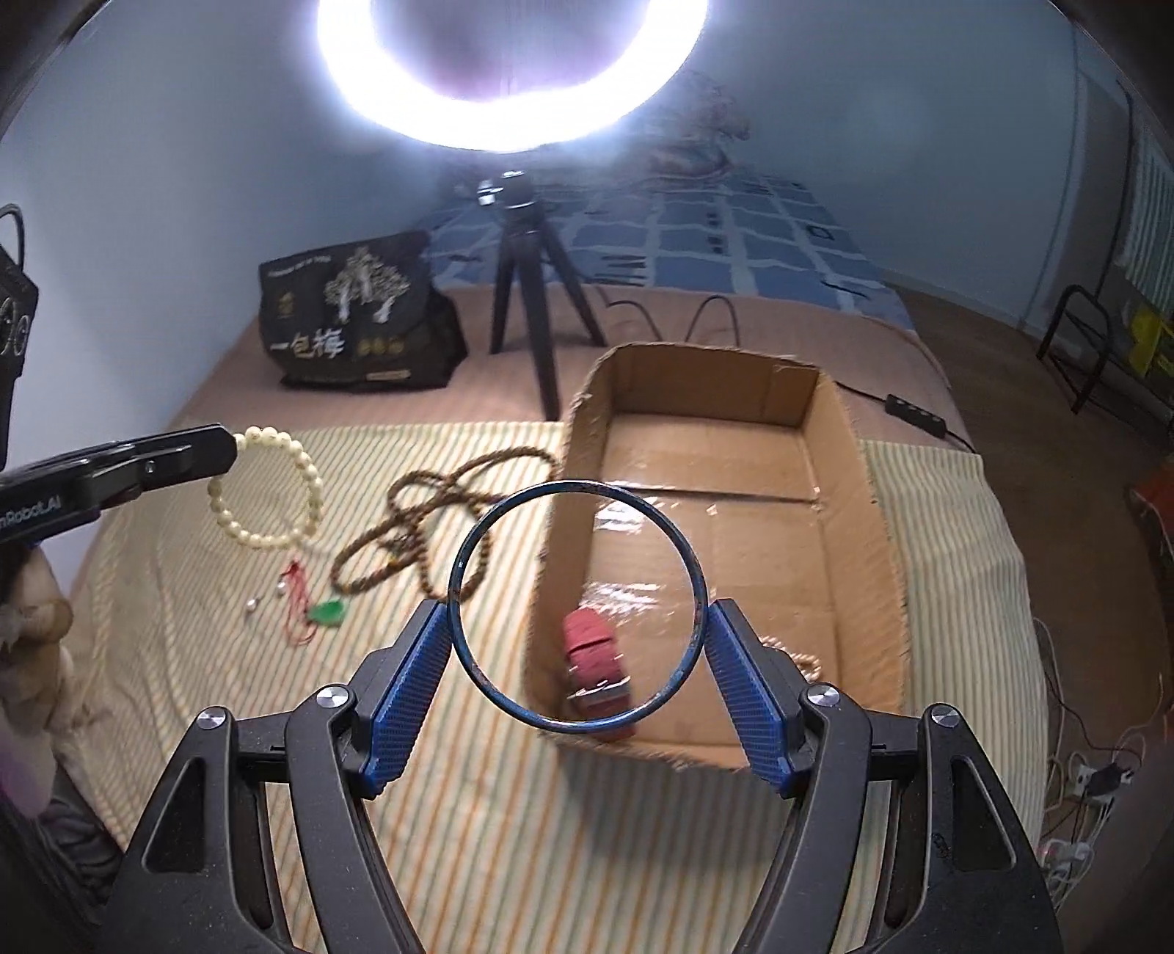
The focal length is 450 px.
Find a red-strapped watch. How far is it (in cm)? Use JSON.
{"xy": [601, 684], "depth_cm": 16.9}
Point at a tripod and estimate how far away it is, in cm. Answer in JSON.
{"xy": [527, 233], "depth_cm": 30.5}
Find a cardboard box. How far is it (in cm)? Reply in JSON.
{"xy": [743, 445], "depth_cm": 31.9}
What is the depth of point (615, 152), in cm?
83.7
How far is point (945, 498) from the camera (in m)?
0.272
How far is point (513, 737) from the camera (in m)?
0.211
